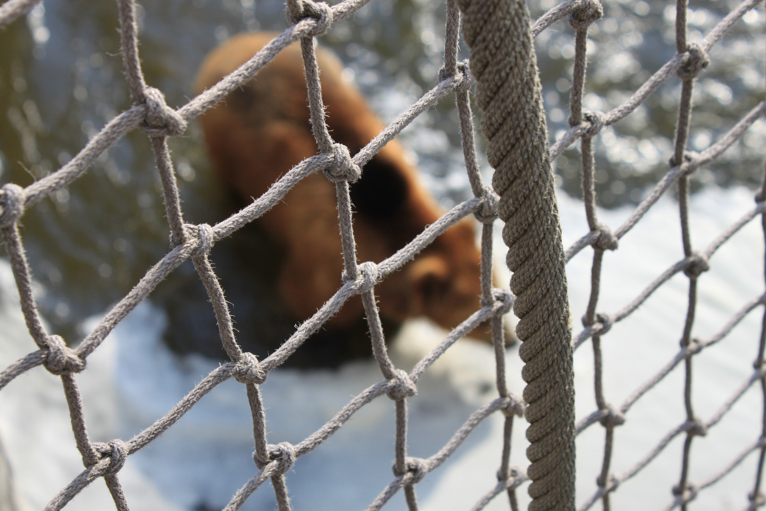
| the brown bear est. width | 0.6 m |
| the brown bear depth (from camera) | 3.1 m |
